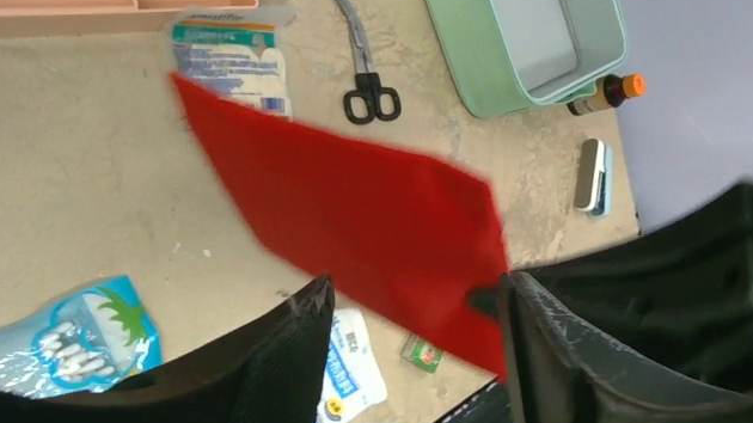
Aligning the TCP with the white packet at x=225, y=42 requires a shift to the left.
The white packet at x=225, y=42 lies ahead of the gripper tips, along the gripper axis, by 10.8 inches.
